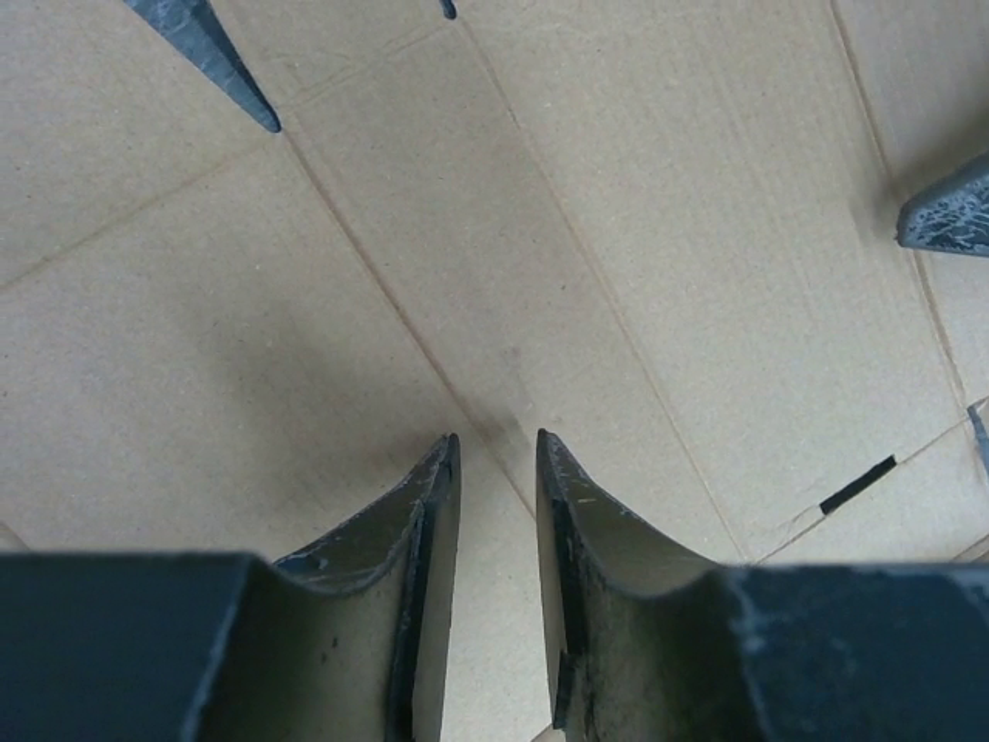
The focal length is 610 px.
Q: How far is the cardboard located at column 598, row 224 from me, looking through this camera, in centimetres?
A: About 15.5 centimeters from the camera.
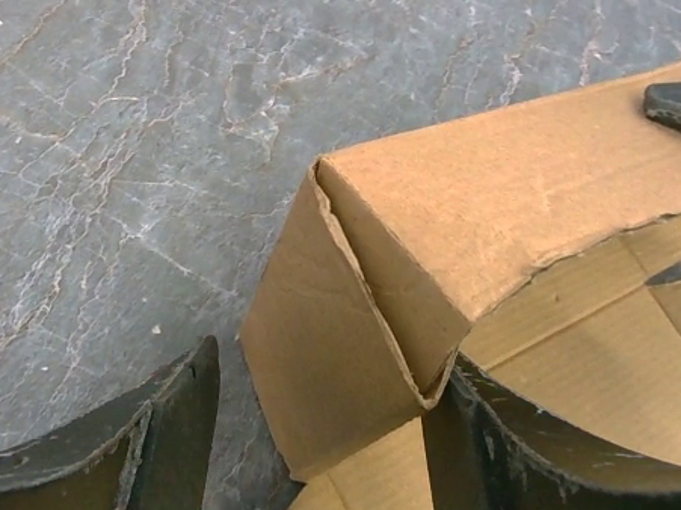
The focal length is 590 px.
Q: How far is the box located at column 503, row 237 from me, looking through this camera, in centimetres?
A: About 10.9 centimeters from the camera.
